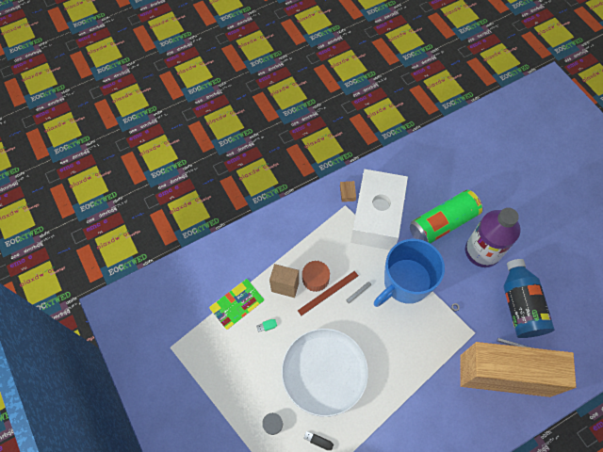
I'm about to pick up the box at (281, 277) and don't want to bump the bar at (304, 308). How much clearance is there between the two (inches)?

0.8 inches

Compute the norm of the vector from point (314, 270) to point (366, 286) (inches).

3.9 inches

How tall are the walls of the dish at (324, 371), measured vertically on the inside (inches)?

1.0 inches

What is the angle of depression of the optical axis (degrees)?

66 deg

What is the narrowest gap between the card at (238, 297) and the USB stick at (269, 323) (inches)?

1.1 inches

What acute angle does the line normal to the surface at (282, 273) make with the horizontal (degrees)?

90 deg

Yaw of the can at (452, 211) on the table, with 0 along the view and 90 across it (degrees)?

60 deg

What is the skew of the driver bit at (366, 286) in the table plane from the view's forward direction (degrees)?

51 deg

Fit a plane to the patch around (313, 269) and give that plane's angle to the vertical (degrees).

90 deg

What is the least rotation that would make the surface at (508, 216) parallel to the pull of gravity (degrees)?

90 deg

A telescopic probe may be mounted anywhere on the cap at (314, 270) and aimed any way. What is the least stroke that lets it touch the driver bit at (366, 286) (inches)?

1.7 inches

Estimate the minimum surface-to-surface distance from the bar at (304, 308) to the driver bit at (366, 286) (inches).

0.8 inches

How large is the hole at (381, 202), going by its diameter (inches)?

1.3 inches

